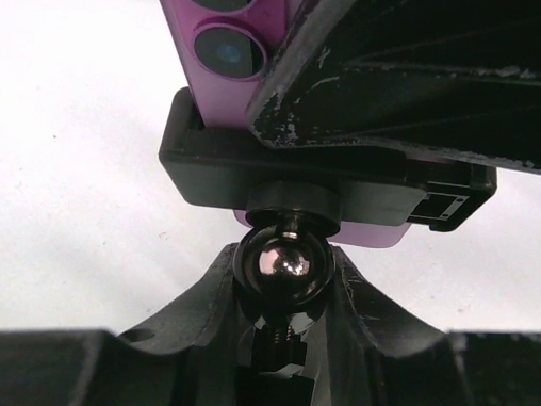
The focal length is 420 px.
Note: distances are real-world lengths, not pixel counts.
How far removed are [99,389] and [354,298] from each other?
7.3 cm

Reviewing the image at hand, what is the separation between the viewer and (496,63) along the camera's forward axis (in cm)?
6.6

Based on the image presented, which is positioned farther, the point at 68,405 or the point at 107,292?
the point at 107,292

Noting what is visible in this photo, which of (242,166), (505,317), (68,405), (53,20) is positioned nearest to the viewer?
(68,405)

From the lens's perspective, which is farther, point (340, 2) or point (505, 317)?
point (505, 317)

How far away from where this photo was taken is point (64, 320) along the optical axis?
0.28m

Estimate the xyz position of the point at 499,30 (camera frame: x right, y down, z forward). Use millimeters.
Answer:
(37, -27, 64)

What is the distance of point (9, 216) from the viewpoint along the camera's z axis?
32.2 cm

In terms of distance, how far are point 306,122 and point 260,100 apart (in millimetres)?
12

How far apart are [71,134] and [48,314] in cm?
15.1

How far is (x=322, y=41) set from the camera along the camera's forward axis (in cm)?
7.5

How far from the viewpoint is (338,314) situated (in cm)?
8.5

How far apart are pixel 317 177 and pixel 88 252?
0.24 meters

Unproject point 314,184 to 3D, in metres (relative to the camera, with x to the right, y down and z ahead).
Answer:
(0.013, -0.005, 0.120)

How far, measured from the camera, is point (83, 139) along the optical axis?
35.5 cm

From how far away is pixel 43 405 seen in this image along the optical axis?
3.2 centimetres

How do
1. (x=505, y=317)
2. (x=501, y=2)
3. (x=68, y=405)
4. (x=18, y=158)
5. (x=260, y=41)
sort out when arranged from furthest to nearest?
(x=18, y=158), (x=505, y=317), (x=260, y=41), (x=501, y=2), (x=68, y=405)

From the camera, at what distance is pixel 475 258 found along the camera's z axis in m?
0.30

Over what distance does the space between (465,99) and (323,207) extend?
51 millimetres

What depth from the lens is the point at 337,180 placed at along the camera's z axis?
0.382ft

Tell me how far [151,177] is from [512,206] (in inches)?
11.39

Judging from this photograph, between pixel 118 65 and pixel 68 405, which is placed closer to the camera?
pixel 68 405

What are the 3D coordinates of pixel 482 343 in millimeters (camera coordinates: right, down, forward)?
(17, 12, 33)
